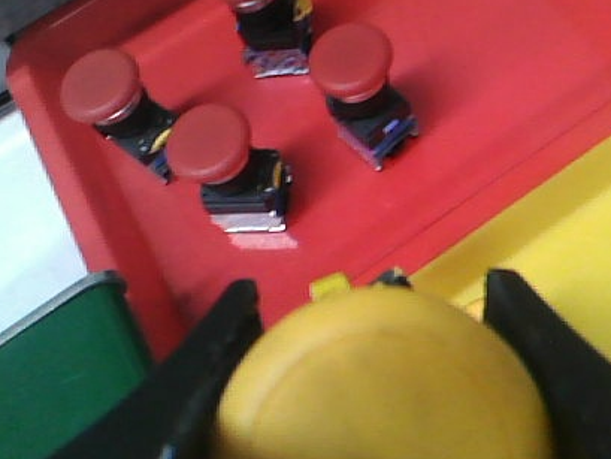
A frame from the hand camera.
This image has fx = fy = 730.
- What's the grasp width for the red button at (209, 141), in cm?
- roughly 3.6 cm
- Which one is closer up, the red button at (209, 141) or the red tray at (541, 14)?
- the red button
